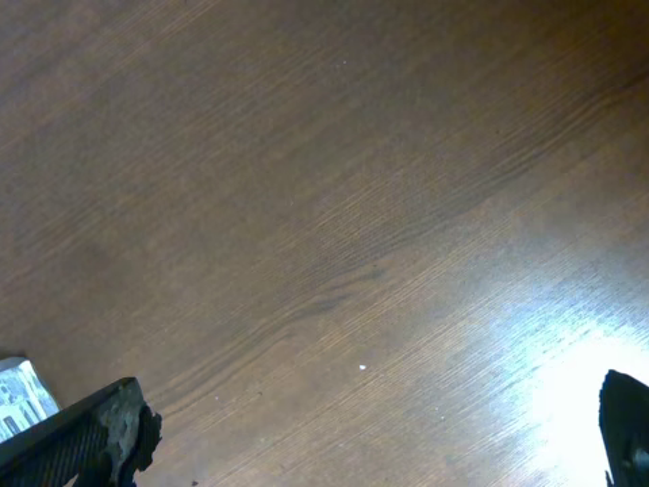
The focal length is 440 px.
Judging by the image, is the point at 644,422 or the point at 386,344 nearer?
the point at 644,422

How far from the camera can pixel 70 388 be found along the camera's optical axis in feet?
1.310

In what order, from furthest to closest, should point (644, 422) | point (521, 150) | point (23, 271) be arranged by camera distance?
1. point (23, 271)
2. point (521, 150)
3. point (644, 422)

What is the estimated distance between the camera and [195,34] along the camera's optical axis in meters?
0.388

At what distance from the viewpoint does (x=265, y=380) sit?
0.391m

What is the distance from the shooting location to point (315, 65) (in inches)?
15.08

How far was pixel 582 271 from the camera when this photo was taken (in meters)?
0.374

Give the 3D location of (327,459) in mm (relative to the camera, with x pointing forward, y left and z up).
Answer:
(390, -4, -192)

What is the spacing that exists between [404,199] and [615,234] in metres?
0.192

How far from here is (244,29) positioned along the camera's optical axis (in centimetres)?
38.6

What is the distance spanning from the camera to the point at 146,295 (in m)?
0.395

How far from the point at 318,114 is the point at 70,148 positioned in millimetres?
217

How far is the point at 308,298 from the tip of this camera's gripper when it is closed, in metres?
0.294

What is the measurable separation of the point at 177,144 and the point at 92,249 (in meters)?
0.118

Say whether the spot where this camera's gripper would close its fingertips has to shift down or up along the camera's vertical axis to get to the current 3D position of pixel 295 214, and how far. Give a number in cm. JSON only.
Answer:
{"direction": "up", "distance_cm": 6.0}

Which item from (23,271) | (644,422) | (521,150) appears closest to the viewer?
(644,422)

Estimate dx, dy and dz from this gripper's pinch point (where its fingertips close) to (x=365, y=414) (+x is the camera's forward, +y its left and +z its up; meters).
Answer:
(0.293, -0.030, -0.117)

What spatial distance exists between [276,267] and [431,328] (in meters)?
0.147

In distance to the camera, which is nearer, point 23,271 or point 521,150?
point 521,150

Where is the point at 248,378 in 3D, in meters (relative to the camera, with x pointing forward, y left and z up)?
(0.392, 0.066, -0.118)

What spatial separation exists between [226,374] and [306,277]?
110mm

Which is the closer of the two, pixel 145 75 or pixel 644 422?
pixel 644 422

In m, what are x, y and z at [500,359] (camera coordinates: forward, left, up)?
(0.380, -0.158, -0.103)

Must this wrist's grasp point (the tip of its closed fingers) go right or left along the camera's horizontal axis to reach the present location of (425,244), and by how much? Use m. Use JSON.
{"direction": "right", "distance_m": 0.082}

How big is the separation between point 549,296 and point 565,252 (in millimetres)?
42

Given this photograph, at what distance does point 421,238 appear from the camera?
0.381 m

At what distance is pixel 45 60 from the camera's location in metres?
0.395
